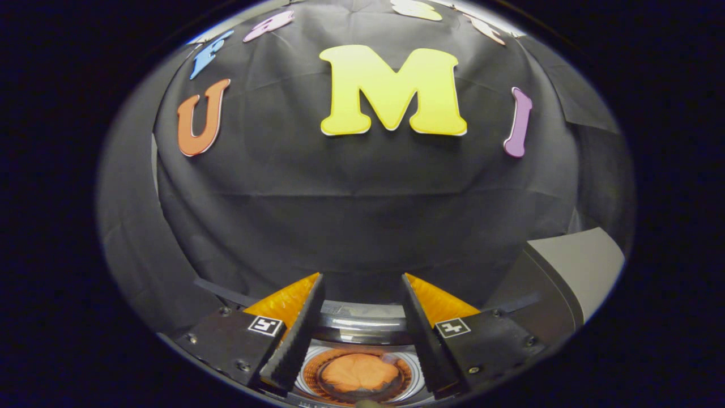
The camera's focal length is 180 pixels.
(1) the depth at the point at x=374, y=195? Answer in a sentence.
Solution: Seen from the camera, the point at x=374, y=195 lies at a depth of 38.7 centimeters.
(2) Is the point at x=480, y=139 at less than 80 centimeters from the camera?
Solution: Yes
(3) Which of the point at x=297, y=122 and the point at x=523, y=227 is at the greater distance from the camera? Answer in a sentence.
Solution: For the point at x=297, y=122 versus the point at x=523, y=227, the deeper object is the point at x=523, y=227.
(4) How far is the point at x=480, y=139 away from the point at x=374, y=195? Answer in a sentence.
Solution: The segment joining the point at x=480, y=139 and the point at x=374, y=195 has a length of 28.8 centimeters.
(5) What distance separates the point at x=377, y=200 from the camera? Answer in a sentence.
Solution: From the viewpoint of this photo, the point at x=377, y=200 is 39.1 centimeters away.
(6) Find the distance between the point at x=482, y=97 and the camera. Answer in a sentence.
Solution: Seen from the camera, the point at x=482, y=97 lies at a depth of 28.3 centimeters.
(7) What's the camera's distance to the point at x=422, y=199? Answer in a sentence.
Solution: The camera is separated from the point at x=422, y=199 by 39.1 centimeters.
